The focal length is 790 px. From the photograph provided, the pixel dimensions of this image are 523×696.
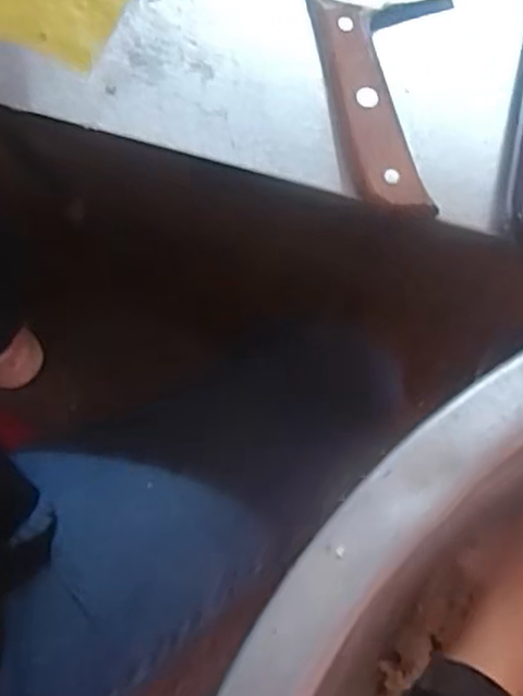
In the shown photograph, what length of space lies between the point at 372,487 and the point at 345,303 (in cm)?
66.5

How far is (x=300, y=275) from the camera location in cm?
99.6

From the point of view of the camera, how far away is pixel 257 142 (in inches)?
16.28

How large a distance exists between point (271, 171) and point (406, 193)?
73 millimetres

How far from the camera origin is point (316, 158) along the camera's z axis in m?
0.40

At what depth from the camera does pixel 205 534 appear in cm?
55.7

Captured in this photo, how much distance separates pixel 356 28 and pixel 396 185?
91mm

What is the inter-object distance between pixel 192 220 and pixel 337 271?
0.19m

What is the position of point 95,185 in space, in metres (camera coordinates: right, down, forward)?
(-0.194, -0.192, 0.942)

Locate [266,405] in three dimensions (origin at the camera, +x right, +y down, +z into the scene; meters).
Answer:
(0.008, 0.077, 1.099)

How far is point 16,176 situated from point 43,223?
73 millimetres

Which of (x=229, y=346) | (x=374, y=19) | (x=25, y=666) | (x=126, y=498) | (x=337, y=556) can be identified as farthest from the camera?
(x=229, y=346)

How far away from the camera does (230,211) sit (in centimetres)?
96.0

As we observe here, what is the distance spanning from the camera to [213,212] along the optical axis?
97.1cm

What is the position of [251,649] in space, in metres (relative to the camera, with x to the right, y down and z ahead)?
(-0.003, 0.123, 0.341)

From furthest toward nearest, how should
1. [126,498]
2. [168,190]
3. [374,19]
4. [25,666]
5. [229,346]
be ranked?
[229,346] → [168,190] → [126,498] → [25,666] → [374,19]

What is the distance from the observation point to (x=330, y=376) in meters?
1.06

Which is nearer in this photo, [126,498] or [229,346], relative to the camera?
[126,498]

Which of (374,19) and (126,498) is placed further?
(126,498)

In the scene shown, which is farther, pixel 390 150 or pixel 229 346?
pixel 229 346

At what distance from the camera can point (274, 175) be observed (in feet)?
1.33

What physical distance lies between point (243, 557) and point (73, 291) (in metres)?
0.59

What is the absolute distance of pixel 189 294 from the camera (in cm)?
104.8
